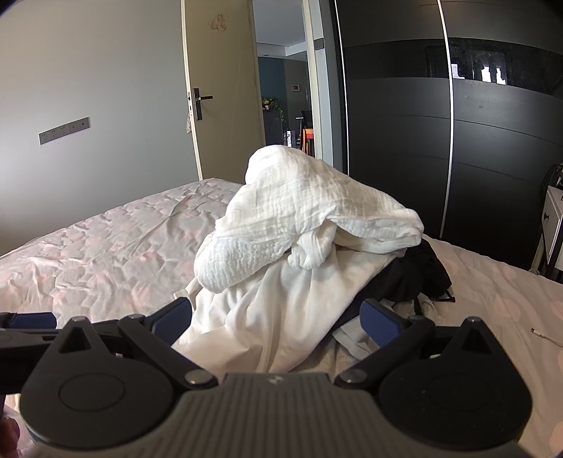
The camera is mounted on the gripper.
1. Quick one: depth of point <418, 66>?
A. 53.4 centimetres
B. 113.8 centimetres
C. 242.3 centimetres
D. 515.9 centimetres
B.
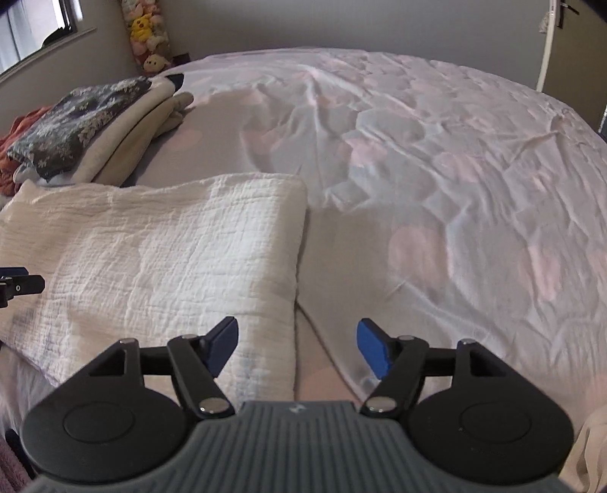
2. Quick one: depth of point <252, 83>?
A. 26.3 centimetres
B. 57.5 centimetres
B.
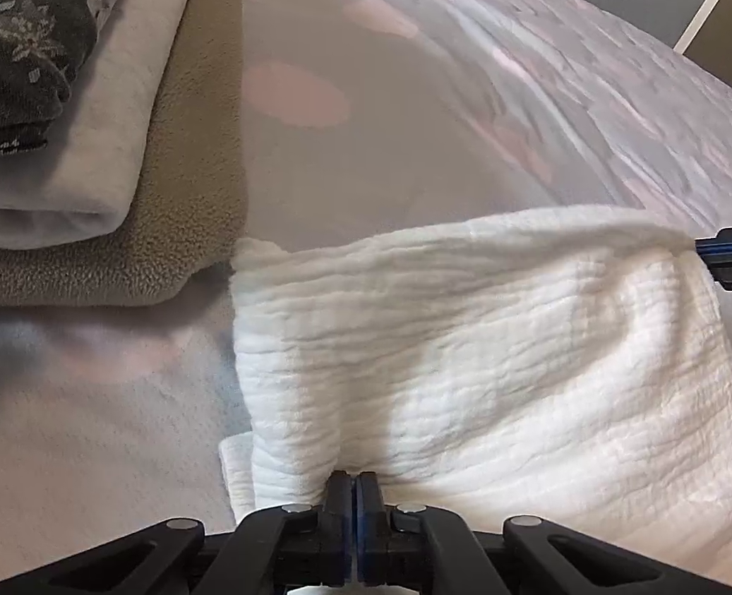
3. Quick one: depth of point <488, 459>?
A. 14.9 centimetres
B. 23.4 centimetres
A.
